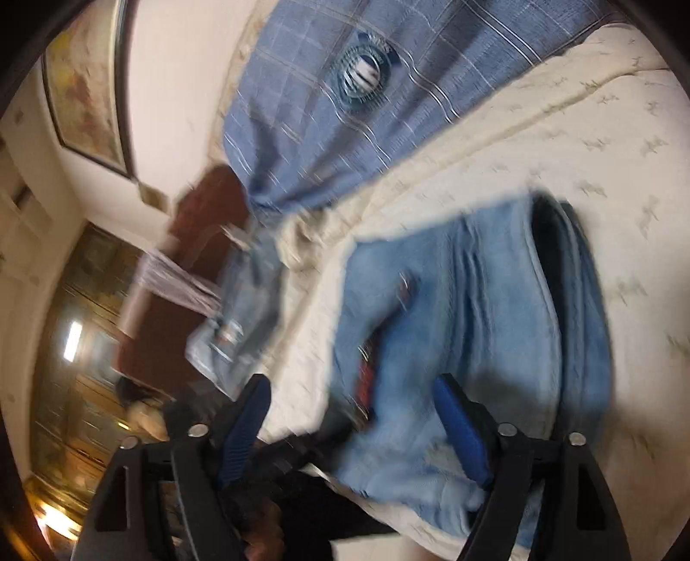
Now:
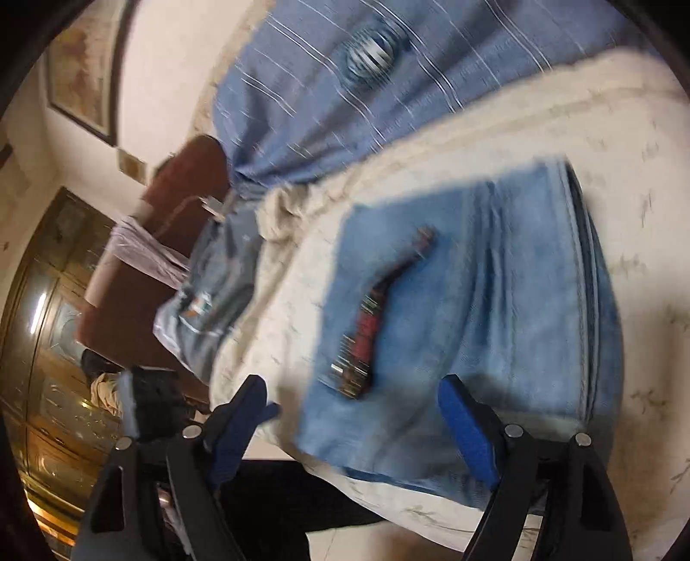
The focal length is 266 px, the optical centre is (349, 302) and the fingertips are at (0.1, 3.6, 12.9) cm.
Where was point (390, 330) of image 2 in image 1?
[384, 375]
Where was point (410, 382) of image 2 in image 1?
[402, 421]
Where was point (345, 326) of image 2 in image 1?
[350, 368]
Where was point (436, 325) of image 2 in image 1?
[421, 370]
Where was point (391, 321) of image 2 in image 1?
[385, 367]
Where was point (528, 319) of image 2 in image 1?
[504, 364]
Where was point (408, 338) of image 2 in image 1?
[398, 383]
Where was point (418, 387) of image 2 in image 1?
[408, 426]
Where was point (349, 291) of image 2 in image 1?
[353, 333]
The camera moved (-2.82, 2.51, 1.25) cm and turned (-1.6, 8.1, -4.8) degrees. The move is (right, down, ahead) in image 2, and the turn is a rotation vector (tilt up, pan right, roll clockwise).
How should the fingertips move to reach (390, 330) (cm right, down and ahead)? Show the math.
In image 1: (384, 375)
Lens distortion: small
Corrected for the turn = (384, 375) rotated by (1.6, -8.1, 4.8) degrees = (340, 368)
Shift in x = 340 - 390 = -50 px
Pixels from centre = 340 - 349 = -9 px
Depth = (focal length × move right - pixels from centre × move ahead) / shift = (266 × (-2.82) - (-9) × 1.25) / (-50) = (-750.12 - (-11.25)) / (-50) = -738.87 / (-50) = 14.8 cm
Right of the camera = (x - centre x) × depth / focal length = (390 - 349) × 14.8 / 266 = 2.3 cm
Down from the camera = (y - centre y) × depth / focal length = (330 - 302) × 14.8 / 266 = 1.6 cm
Offset = (right, down, depth) - fingertips = (2.3, 1.6, 14.8) - (0.1, 3.6, 12.9) = (2.2, -2.0, 1.9) cm
Between the fingers? no
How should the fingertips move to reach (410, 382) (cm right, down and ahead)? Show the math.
In image 1: (402, 421)
Lens distortion: small
Corrected for the turn = (402, 421) rotated by (1.6, -8.1, 4.8) degrees = (354, 413)
Shift in x = 354 - 410 = -56 px
Pixels from centre = 354 - 349 = 5 px
Depth = (focal length × move right - pixels from centre × move ahead) / shift = (266 × (-2.82) - 5 × 1.25) / (-56) = (-750.12 - 6.25) / (-56) = -756.37 / (-56) = 13.5 cm
Right of the camera ≈ 3.2 cm
Down from the camera ≈ 4.2 cm
Offset = (right, down, depth) - fingertips = (3.2, 4.2, 13.5) - (0.1, 3.6, 12.9) = (3.1, 0.6, 0.6) cm
Between the fingers? maybe
